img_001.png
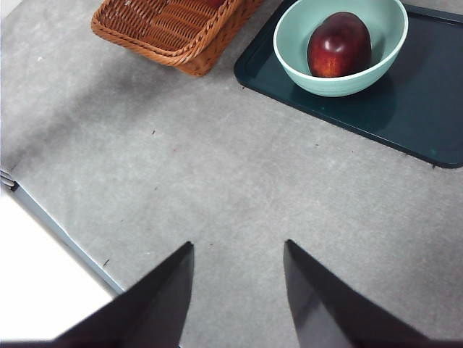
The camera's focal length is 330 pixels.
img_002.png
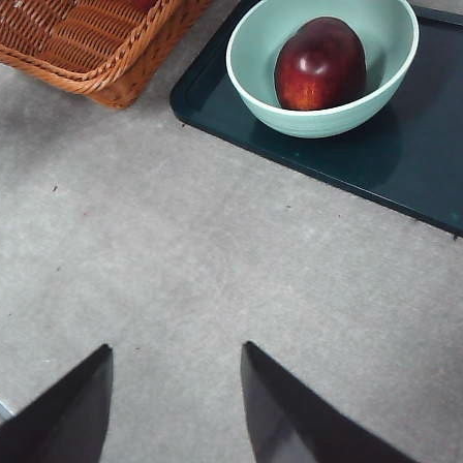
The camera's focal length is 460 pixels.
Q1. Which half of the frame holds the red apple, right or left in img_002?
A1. right

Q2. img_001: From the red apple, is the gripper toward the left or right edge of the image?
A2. left

